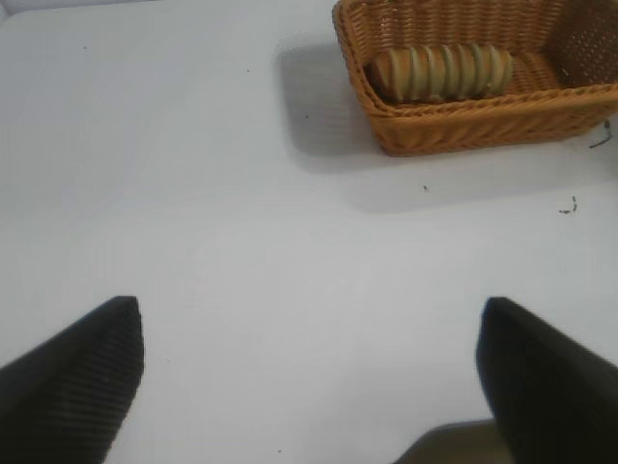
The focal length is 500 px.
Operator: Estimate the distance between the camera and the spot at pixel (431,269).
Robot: Roughly 0.381 m
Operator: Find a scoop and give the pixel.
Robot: Not in the image
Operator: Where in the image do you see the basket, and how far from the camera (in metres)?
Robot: (483,122), 0.397 m
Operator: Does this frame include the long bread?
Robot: Yes
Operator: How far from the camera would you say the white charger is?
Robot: White charger not visible
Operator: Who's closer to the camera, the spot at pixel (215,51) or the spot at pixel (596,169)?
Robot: The spot at pixel (596,169)
